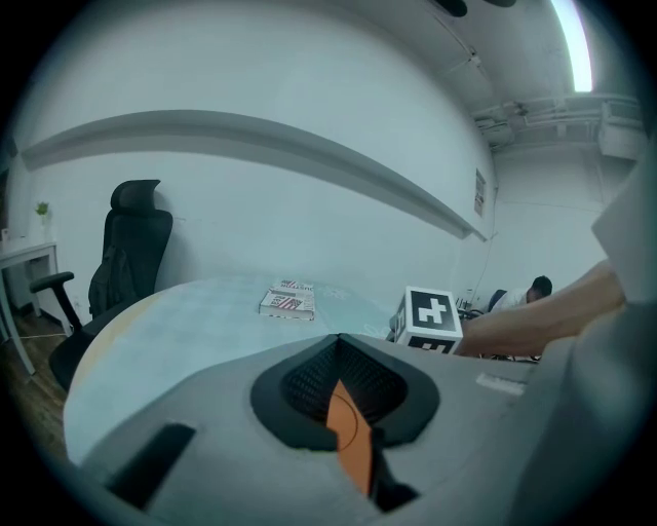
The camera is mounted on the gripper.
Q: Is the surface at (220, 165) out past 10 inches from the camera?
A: yes
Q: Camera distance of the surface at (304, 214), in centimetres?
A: Depth: 81.6 centimetres.
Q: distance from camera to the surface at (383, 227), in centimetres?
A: I'd estimate 104.4 centimetres.
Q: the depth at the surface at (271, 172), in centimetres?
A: 70.1 centimetres.
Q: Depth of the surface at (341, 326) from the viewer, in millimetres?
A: About 475 millimetres from the camera.
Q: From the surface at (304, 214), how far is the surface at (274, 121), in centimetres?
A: Just about 47.3 centimetres.
